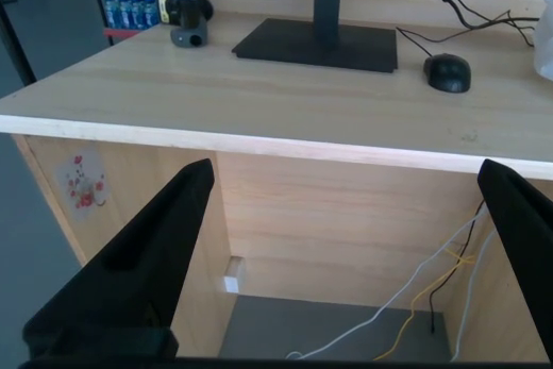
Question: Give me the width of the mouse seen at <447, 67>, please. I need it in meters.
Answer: 0.053 m

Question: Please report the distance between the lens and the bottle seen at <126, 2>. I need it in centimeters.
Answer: 150.7 cm

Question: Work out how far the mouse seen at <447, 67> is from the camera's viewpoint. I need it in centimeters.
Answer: 41.0 cm

